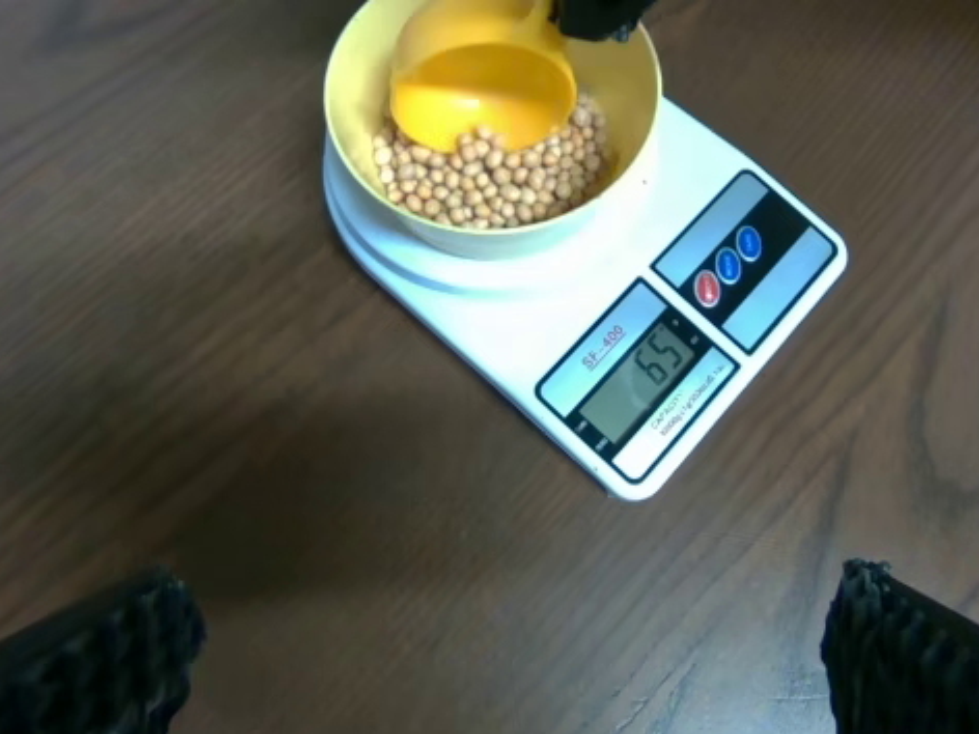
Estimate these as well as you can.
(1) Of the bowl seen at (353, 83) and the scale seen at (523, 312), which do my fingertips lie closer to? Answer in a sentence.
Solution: The scale is nearest.
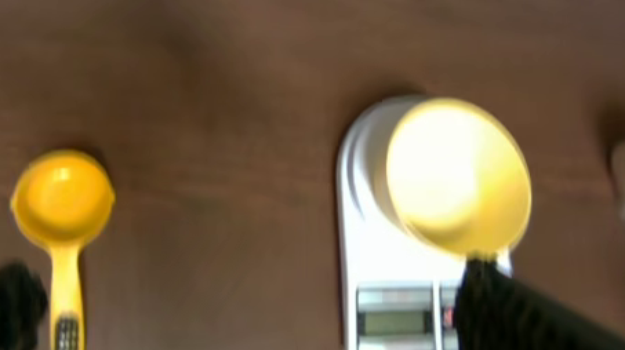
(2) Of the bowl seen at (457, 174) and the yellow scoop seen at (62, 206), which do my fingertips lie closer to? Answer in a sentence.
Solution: The yellow scoop is nearest.
